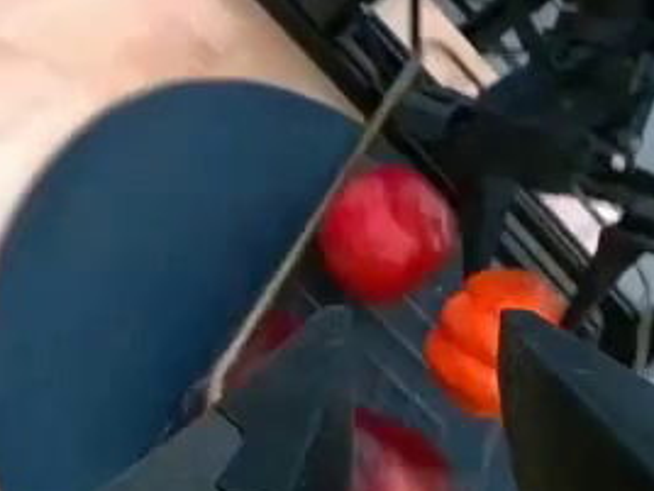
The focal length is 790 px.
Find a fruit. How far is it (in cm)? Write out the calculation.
Position in the image: (389, 225)
Edges: (337, 281), (432, 186)
Span in pixels = sqrt((432 - 337)^2 + (281 - 186)^2) = 134 px
True span ≈ 8.0 cm
Distance = focal length * true span / span in pixels = 790 * 8.0 / 134 = 47.2 cm
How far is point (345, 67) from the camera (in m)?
0.572
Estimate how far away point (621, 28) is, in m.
0.346
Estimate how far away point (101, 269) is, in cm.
40.6
